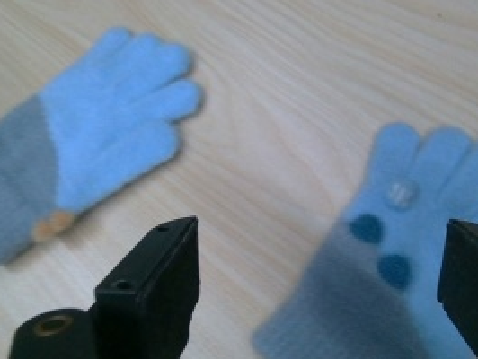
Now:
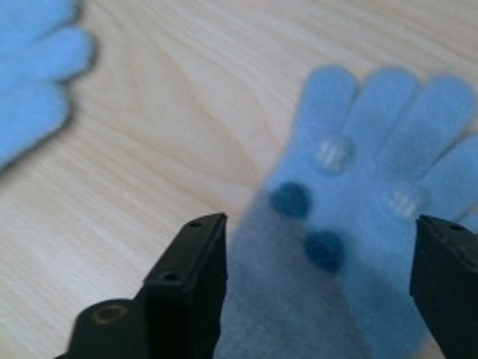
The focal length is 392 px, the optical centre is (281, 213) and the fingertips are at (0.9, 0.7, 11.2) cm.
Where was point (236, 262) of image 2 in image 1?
[317, 277]
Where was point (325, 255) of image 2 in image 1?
[395, 275]
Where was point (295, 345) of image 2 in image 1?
[367, 349]
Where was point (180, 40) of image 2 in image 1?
[272, 94]
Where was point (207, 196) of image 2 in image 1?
[290, 222]
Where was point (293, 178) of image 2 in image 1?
[368, 211]
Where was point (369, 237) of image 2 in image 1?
[430, 263]
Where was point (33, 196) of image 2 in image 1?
[143, 213]
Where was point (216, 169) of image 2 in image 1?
[299, 200]
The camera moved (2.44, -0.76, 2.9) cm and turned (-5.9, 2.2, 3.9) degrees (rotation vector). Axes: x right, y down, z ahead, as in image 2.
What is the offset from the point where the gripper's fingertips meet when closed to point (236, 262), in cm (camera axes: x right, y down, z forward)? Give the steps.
Match in image 1: (317, 277)
Lens distortion: small
With the camera's turn undone = (317, 277) rotated by (5.9, -2.2, -3.9) degrees = (304, 234)
Parallax in x = 304 − 236 = 68 px
Pixels from centre = 304 − 281 = 23 px
Depth = (focal length × move right − pixels from centre × move ahead) / parallax = (392 × 2.44 − 23 × 2.9) / 68 = (956.48 − 66.7) / 68 = 889.78 / 68 = 13.1 cm
Right of the camera = (x − centre x) × depth / focal length = (236 − 281) × 13.1 / 392 = -1.5 cm
Down from the camera = (y − centre y) × depth / focal length = (262 − 213) × 13.1 / 392 = 1.6 cm
Offset = (right, down, depth) − fingertips = (-1.5, 1.6, 13.1) − (0.9, 0.7, 11.2) = (-2.4, 0.9, 1.9) cm
Between the fingers? maybe
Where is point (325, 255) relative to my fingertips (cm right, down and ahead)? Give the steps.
Match in image 1: (395, 275)
Lens distortion: small
With the camera's turn undone = (395, 275) rotated by (5.9, -2.2, -3.9) degrees = (380, 227)
Parallax in x = 380 − 325 = 55 px
Pixels from centre = 380 − 281 = 99 px
Depth = (focal length × move right − pixels from centre × move ahead) / parallax = (392 × 2.44 − 99 × 2.9) / 55 = (956.48 − 287.1) / 55 = 669.38 / 55 = 12.2 cm
Right of the camera = (x − centre x) × depth / focal length = (325 − 281) × 12.2 / 392 = 1.4 cm
Down from the camera = (y − centre y) × depth / focal length = (255 − 213) × 12.2 / 392 = 1.3 cm
Offset = (right, down, depth) − fingertips = (1.4, 1.3, 12.2) − (0.9, 0.7, 11.2) = (0.5, 0.6, 1.0) cm
Between the fingers? maybe
